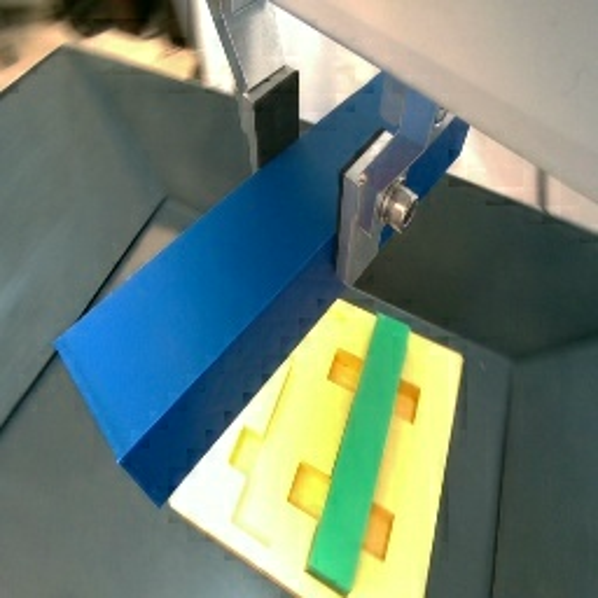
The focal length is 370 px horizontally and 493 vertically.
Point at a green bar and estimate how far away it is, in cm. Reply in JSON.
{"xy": [332, 559], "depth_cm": 29.3}
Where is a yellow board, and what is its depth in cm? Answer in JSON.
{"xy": [260, 491], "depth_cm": 34.9}
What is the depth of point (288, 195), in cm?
14.5
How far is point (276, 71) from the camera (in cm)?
14.8
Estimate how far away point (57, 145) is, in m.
0.490
